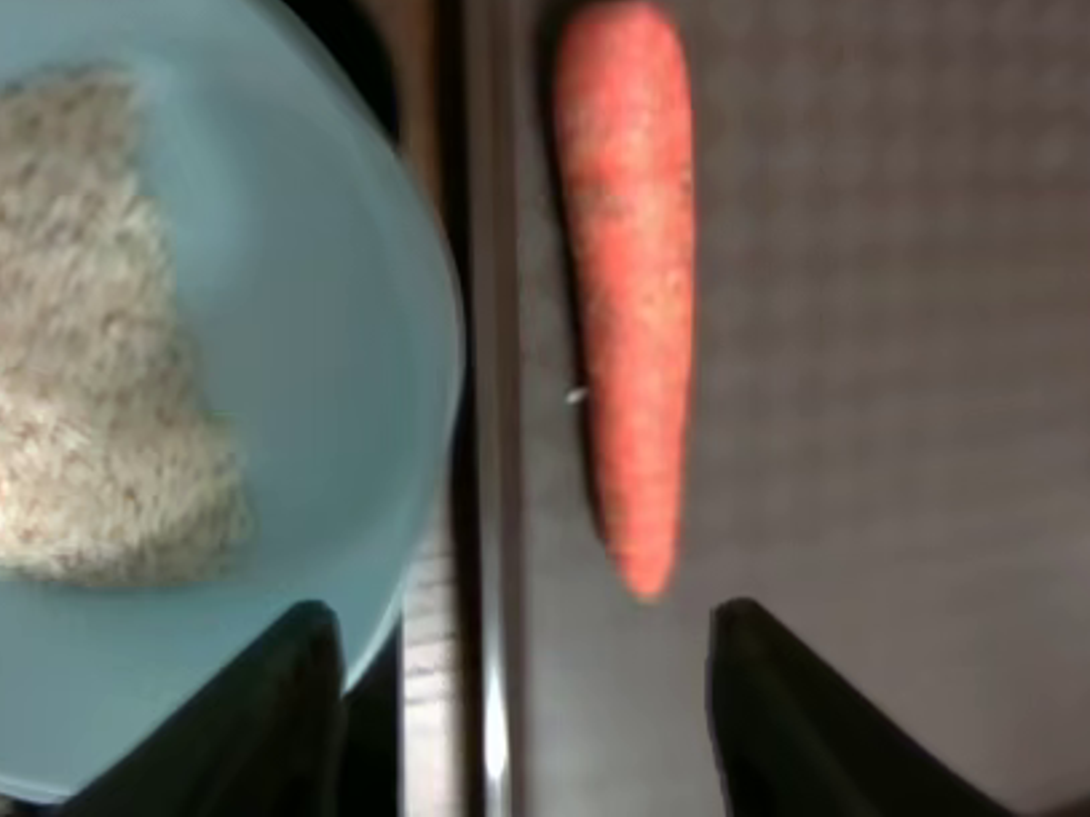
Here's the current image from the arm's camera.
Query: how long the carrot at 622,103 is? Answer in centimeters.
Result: around 13.3 centimeters
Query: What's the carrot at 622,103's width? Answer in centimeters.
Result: around 2.3 centimeters
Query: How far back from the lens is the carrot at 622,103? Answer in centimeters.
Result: around 17.2 centimeters
